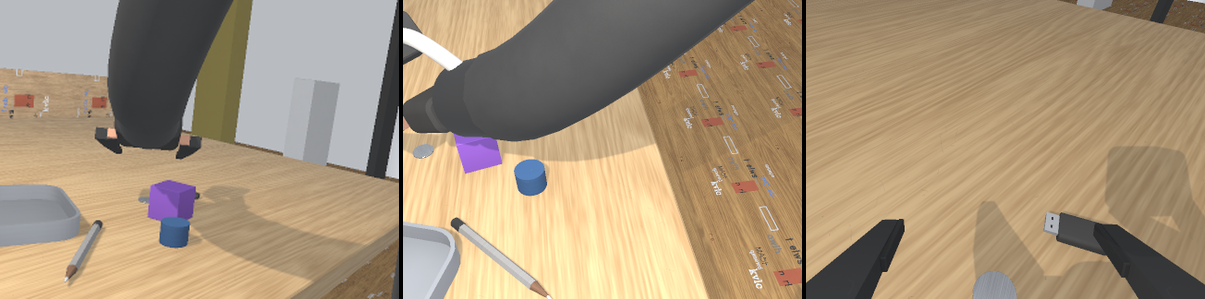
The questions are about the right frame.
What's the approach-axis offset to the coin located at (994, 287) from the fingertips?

~1.1 in

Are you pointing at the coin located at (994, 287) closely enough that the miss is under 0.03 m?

No

